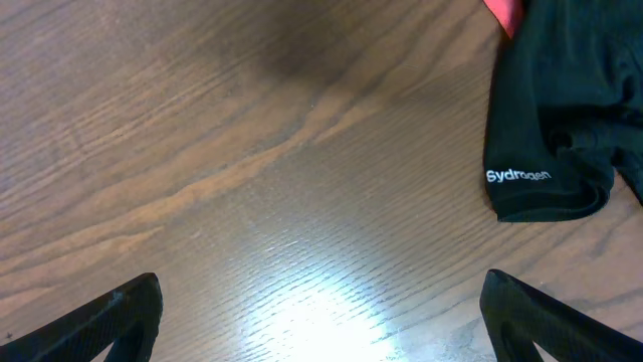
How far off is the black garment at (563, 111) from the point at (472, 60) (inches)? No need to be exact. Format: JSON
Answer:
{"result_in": 3}
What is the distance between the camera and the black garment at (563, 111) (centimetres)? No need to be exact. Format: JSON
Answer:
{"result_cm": 24}
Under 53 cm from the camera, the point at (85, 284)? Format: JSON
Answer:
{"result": true}
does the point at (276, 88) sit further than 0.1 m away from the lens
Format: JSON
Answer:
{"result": true}
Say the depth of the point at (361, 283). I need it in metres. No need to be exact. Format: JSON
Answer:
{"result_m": 0.26}
